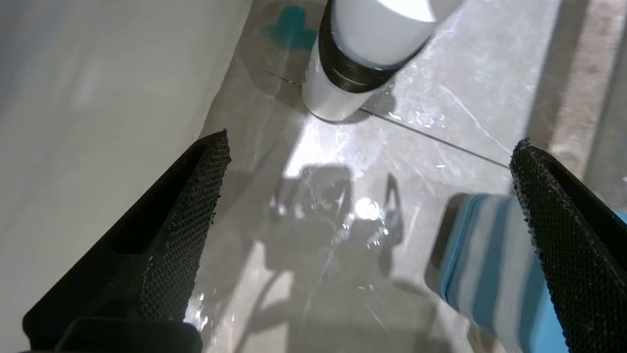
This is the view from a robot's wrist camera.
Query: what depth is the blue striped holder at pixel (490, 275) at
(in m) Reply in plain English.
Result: The depth is 0.268 metres.
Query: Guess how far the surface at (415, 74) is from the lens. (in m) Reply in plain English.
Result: It's roughly 0.390 metres from the lens.
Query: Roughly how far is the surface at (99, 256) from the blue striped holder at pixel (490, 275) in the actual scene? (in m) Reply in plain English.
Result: Estimated: 0.261 metres.
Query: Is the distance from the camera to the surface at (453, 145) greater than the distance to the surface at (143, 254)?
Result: Yes
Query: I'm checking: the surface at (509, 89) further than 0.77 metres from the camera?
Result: No
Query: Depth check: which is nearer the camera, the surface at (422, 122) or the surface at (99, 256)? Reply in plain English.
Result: The surface at (99, 256) is closer.
